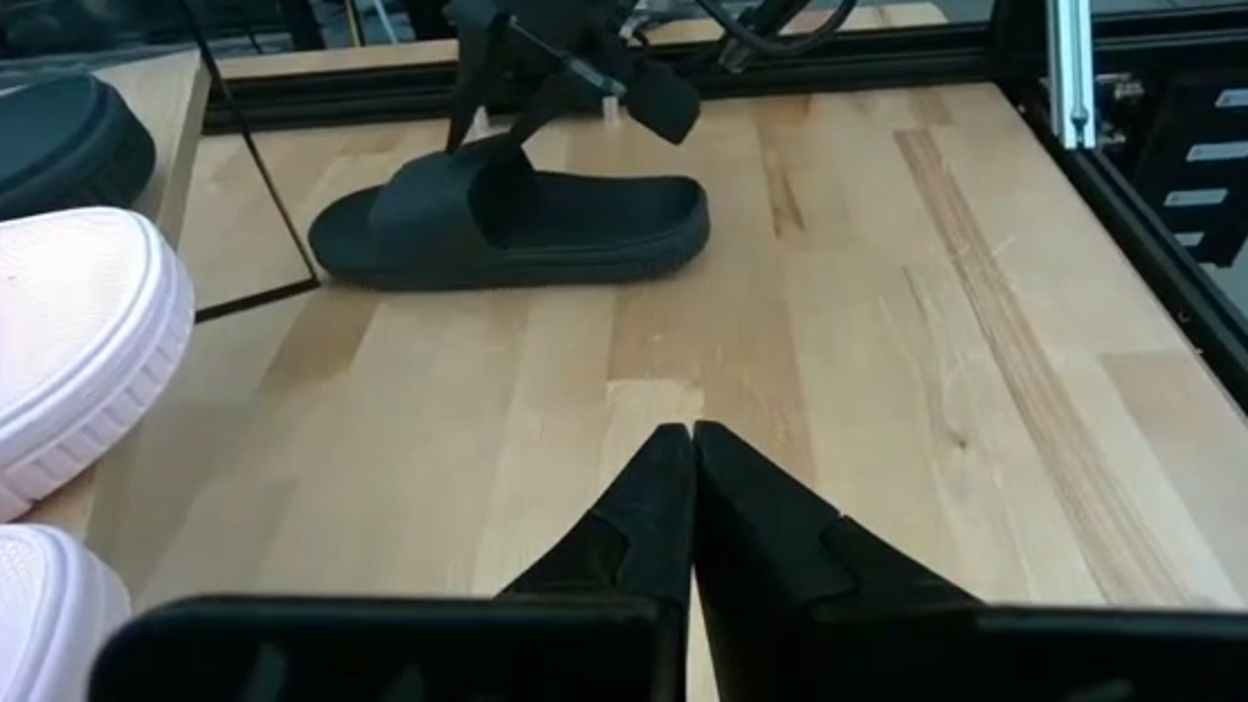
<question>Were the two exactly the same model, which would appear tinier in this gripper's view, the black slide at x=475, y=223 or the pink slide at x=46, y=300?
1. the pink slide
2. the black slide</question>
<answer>2. the black slide</answer>
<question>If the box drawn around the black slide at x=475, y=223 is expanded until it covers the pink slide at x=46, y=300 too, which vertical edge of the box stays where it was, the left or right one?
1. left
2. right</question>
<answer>2. right</answer>
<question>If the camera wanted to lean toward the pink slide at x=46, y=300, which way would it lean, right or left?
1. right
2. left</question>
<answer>2. left</answer>
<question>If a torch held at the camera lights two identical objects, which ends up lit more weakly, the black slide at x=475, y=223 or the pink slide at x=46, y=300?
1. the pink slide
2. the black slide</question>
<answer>2. the black slide</answer>
